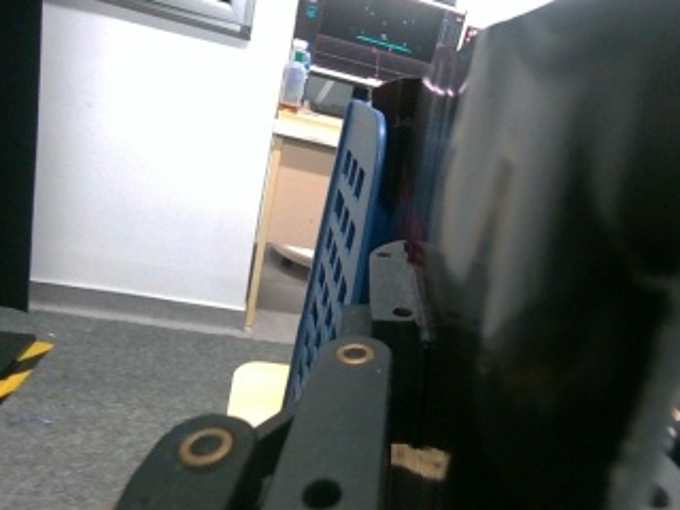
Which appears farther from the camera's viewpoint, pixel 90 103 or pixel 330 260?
pixel 90 103

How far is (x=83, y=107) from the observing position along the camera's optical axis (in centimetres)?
129.4

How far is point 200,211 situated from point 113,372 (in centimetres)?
51.1

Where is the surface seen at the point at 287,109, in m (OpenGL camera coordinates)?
(-0.155, 0.442, -1.413)

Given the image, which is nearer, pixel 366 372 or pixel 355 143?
pixel 366 372

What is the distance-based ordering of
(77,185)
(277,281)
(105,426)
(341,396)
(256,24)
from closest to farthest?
(341,396) → (105,426) → (256,24) → (77,185) → (277,281)

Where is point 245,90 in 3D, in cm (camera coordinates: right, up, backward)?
(-26.3, 46.4, -131.7)

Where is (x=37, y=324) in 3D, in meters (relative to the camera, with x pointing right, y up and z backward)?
(-0.880, -0.202, -1.403)

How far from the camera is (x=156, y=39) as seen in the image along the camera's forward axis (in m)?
1.247

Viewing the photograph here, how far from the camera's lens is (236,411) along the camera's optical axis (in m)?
0.401

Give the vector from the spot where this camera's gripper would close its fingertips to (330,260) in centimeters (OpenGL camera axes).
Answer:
(-2.2, 0.5, -8.5)

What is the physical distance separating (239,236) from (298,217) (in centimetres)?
19.6

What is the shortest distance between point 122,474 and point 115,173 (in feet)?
2.656

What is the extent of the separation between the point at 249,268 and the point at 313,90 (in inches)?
33.11

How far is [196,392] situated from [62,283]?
58.0 cm

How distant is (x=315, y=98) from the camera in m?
1.919

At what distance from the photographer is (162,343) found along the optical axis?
4.751 feet

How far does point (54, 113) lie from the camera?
1293mm

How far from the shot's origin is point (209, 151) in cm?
137.0

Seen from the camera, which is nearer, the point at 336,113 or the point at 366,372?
the point at 366,372

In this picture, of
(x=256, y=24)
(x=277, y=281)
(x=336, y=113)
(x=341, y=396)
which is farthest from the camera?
(x=277, y=281)

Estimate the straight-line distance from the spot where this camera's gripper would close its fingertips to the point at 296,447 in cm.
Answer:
6.2

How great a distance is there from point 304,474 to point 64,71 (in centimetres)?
148.9

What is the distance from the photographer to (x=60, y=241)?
142.8 cm

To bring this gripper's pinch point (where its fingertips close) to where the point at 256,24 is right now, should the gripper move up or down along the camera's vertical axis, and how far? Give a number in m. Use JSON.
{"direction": "up", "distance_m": 0.629}

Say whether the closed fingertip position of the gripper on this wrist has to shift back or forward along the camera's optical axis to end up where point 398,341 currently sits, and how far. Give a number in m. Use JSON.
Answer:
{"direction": "back", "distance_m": 0.025}

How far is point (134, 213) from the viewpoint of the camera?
1419 mm
